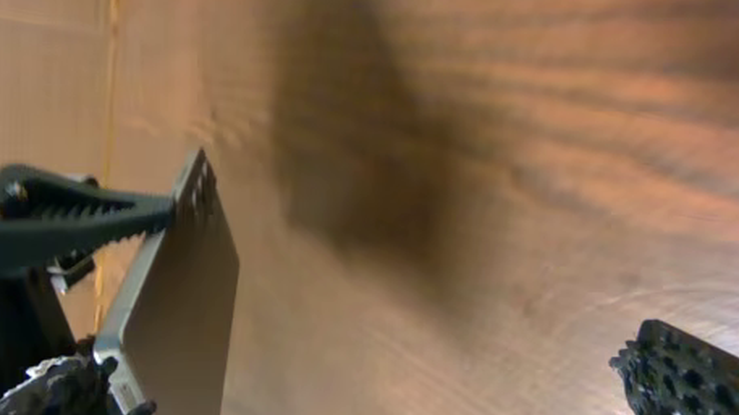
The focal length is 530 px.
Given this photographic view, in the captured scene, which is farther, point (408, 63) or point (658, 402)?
point (408, 63)

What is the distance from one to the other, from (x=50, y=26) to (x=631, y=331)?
0.825 meters

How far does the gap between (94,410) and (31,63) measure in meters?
0.788

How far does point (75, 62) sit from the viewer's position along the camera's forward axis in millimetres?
743

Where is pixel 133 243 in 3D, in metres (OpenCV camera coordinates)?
(-0.295, 0.044, 0.644)

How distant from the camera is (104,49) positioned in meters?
0.762

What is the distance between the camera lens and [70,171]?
0.758 meters

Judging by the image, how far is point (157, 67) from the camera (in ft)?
1.880

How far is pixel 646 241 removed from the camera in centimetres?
15.5

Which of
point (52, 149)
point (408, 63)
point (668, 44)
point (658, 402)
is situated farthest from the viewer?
point (52, 149)

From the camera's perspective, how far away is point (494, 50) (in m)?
0.199

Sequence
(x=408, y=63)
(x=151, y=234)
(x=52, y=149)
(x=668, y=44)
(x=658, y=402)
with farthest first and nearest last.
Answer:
(x=52, y=149) → (x=408, y=63) → (x=151, y=234) → (x=668, y=44) → (x=658, y=402)

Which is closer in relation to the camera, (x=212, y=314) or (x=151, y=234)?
(x=151, y=234)

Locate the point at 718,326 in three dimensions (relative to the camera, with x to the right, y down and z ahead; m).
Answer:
(0.091, 0.031, 0.141)

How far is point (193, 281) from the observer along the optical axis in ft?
0.703

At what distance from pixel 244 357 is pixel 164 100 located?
12.18 inches

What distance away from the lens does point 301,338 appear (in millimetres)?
312

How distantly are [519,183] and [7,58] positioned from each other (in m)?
0.773

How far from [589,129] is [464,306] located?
8.3 centimetres

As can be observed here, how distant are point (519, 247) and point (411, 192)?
0.061 meters

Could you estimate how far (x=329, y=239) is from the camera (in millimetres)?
289

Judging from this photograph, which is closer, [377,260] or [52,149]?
[377,260]

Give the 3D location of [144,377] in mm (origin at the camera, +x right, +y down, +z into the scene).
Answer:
(-67, 50, 154)
